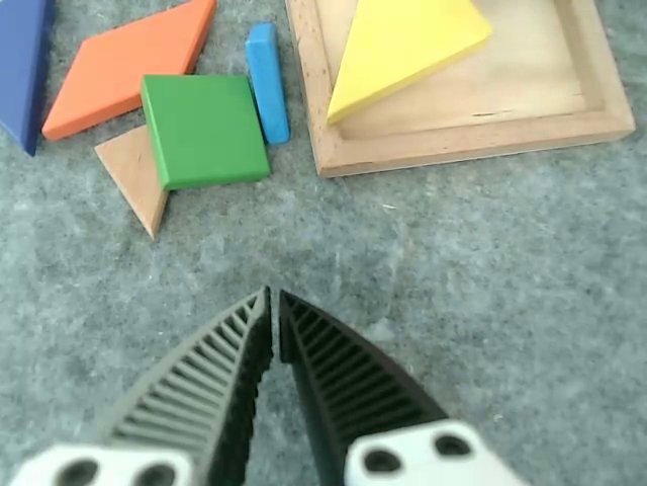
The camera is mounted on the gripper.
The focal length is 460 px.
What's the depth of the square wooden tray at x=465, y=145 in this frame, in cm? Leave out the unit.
16.2
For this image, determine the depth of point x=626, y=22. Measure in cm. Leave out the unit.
18.3
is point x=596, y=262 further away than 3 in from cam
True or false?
True
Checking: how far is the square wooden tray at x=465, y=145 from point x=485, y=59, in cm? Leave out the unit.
3.9
